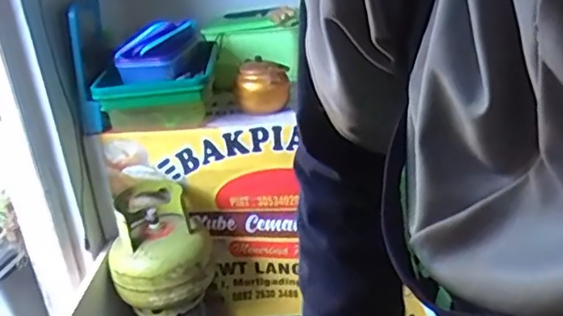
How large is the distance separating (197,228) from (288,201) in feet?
0.765

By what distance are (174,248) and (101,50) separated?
1.658 ft

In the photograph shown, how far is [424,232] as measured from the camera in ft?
0.773

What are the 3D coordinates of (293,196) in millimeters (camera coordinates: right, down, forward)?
(29, 93, 1444)

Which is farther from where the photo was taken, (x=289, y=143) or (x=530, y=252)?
(x=289, y=143)

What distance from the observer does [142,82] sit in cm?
130.3

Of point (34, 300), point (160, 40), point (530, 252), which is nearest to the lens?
point (530, 252)

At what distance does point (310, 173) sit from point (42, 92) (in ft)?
3.240

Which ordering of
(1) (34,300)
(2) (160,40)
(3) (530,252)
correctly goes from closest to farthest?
(3) (530,252) < (2) (160,40) < (1) (34,300)

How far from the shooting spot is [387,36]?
0.883 ft

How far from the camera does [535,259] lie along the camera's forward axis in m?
0.197

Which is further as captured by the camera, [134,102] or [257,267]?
[257,267]

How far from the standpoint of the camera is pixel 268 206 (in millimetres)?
1473

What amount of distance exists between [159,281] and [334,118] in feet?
3.530

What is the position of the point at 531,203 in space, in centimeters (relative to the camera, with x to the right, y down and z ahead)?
(9.0, 1.6, 21.3)

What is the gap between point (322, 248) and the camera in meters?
0.380

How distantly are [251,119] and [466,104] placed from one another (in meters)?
1.159

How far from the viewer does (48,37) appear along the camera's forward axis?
1.221 m

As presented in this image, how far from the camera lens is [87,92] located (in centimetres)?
133.6

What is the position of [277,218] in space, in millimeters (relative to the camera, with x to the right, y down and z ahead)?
(-11, 153, 1494)

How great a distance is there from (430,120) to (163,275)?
46.29 inches

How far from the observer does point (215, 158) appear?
4.548 ft

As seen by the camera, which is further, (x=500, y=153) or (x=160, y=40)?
(x=160, y=40)
